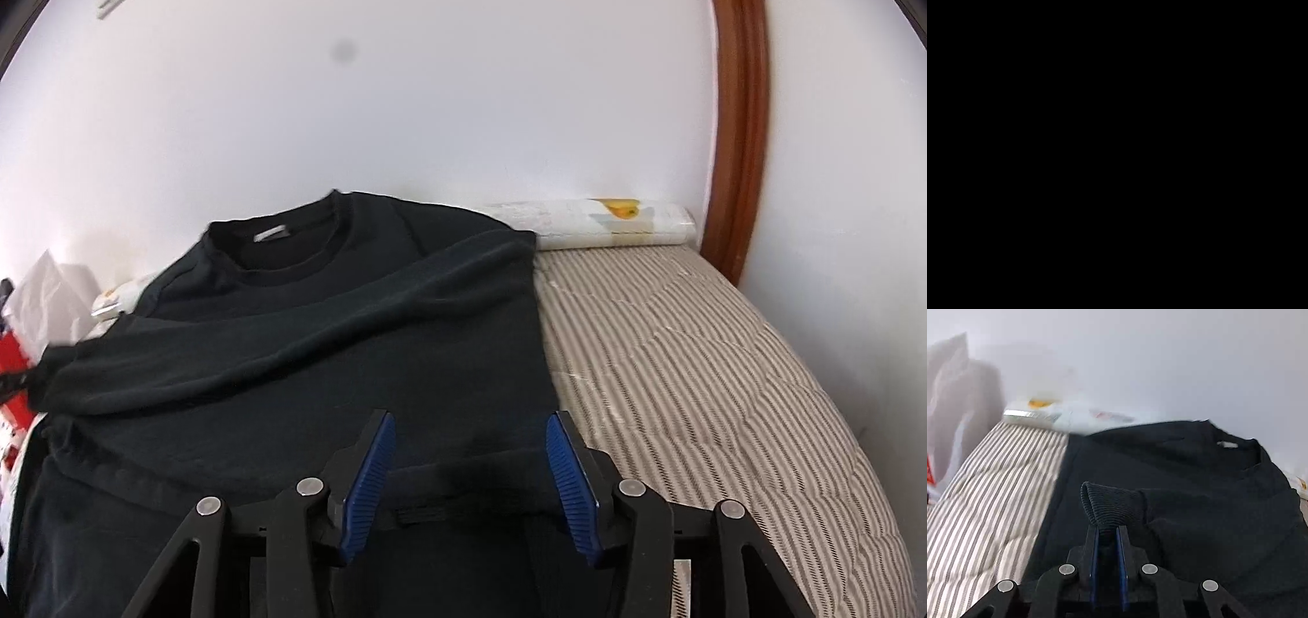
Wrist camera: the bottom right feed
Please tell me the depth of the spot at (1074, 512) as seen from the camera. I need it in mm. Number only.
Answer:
172
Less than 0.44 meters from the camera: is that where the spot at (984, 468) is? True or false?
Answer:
True
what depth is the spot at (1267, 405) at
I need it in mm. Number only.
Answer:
294
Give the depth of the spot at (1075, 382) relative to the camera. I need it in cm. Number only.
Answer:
29
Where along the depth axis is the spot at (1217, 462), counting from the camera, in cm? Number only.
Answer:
31
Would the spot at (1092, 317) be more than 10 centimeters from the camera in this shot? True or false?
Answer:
True
